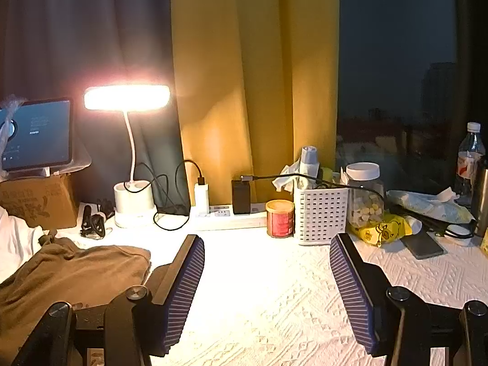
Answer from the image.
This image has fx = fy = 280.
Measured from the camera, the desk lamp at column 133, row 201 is 589 mm away.
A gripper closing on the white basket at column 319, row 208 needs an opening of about 96 mm.
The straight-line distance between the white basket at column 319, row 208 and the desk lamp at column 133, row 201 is 413 mm.
